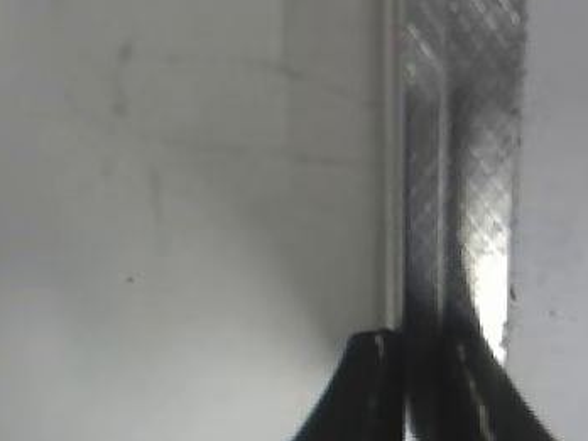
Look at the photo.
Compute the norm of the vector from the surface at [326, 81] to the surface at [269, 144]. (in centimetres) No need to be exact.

1 cm

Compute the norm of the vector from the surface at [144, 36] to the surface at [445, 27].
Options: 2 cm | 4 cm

4 cm

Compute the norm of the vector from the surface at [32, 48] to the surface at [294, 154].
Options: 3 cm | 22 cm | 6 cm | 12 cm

3 cm

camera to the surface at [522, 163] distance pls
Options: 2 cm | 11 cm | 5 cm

11 cm

